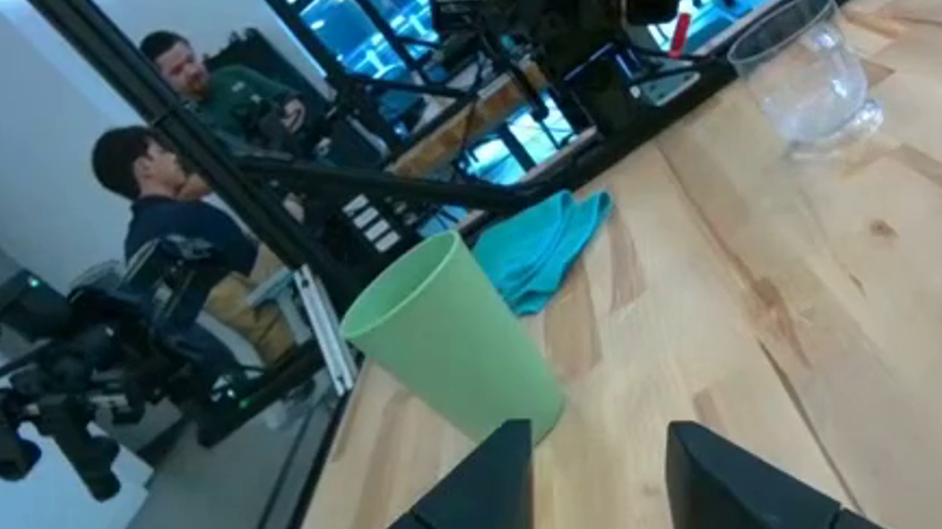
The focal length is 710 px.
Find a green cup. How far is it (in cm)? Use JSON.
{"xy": [456, 343], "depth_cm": 38.2}
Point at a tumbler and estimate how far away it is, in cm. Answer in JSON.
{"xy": [810, 72], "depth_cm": 44.8}
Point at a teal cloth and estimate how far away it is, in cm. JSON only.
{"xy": [537, 246], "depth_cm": 63.7}
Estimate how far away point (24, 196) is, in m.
3.703
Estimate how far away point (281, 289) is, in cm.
81.1
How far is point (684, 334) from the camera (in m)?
0.415
